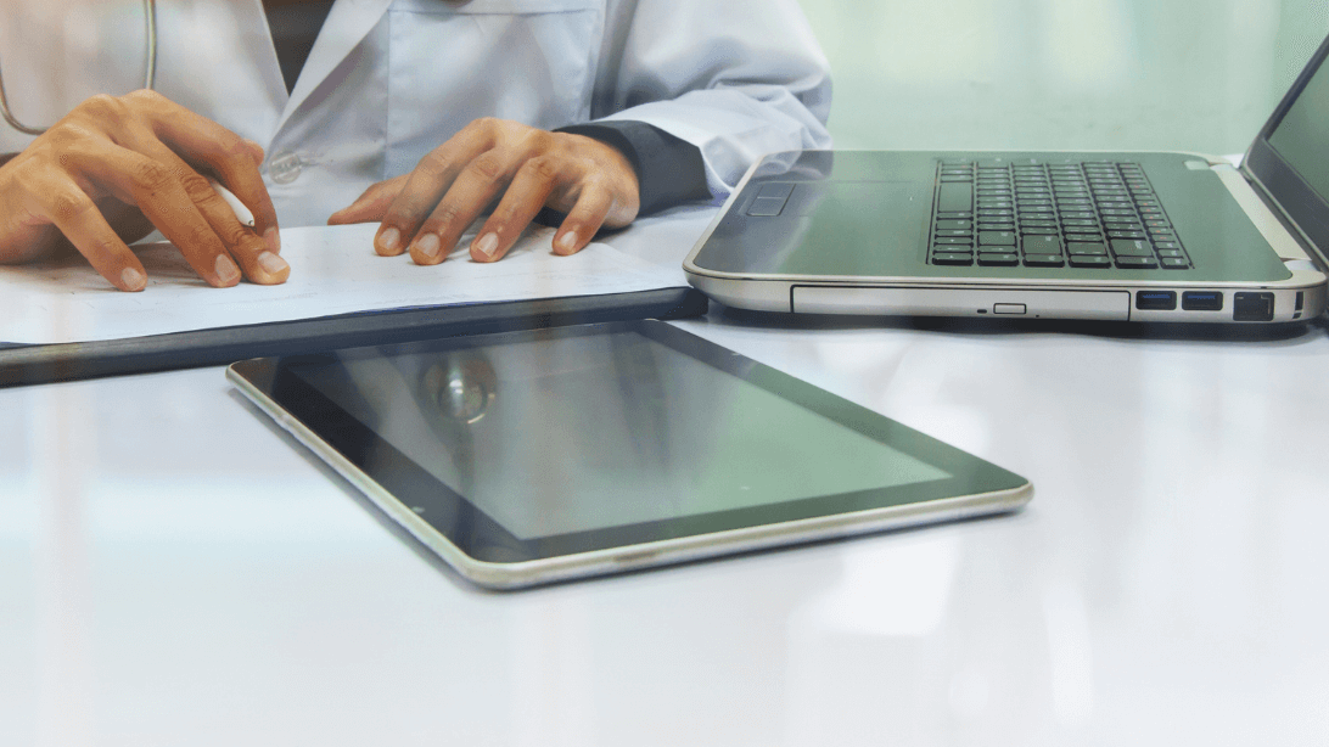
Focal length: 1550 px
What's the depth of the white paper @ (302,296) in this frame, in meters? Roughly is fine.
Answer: 0.60 m
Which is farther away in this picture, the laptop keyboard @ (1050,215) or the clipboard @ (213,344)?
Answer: The laptop keyboard
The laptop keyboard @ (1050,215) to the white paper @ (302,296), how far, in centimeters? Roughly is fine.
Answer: 31 cm
